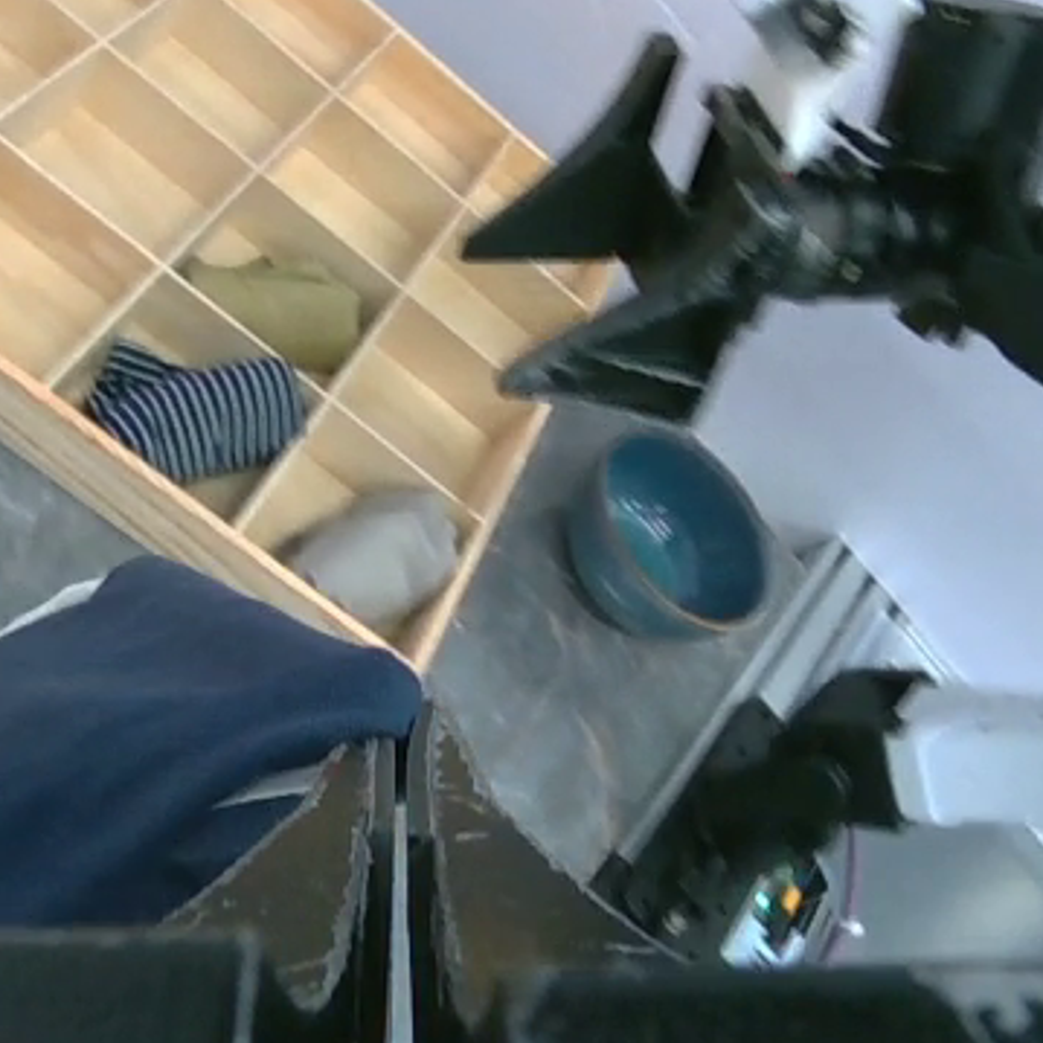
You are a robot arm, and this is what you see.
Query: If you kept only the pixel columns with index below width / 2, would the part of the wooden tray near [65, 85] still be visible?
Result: yes
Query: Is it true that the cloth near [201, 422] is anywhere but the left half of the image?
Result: no
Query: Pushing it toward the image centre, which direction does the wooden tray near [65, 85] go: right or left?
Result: right
